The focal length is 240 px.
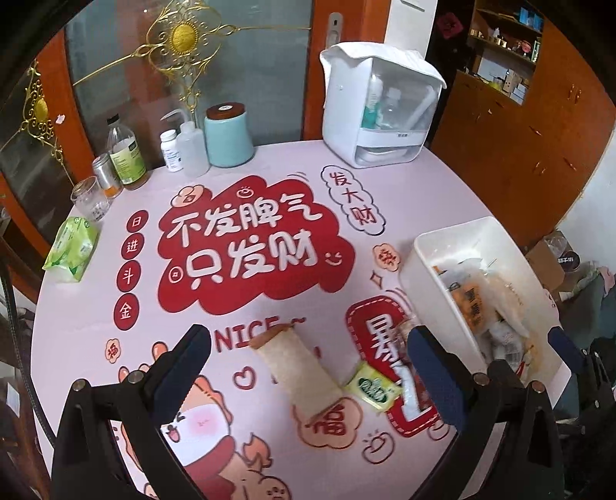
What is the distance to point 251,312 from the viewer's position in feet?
1.046

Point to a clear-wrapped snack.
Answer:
(407, 384)

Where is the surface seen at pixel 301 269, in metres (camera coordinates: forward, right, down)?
(0.366, -0.008, 0.013)

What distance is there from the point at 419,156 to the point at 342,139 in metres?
0.304

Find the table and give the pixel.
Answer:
(96, 334)

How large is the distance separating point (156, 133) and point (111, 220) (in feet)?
0.847

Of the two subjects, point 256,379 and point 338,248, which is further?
point 338,248

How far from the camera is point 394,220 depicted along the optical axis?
0.447 metres

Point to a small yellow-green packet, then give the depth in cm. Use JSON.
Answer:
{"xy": [371, 388], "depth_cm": 25.3}

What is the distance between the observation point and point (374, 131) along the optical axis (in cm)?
43.8

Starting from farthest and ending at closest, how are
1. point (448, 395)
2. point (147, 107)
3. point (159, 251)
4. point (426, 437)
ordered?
point (147, 107)
point (159, 251)
point (426, 437)
point (448, 395)

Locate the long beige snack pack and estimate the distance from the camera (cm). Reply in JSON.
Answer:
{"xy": [298, 367], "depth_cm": 26.6}

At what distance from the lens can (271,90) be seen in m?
0.498

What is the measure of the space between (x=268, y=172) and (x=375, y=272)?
12.70 inches

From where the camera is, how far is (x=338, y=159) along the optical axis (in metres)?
0.561

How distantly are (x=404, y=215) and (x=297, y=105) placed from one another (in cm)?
41.9

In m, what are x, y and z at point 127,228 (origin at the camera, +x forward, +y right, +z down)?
(0.388, -0.372, -0.067)

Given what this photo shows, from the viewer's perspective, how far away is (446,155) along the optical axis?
178.2 cm

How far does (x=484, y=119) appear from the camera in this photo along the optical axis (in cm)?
124.0

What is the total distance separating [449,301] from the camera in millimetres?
250

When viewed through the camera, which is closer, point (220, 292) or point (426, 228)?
point (220, 292)
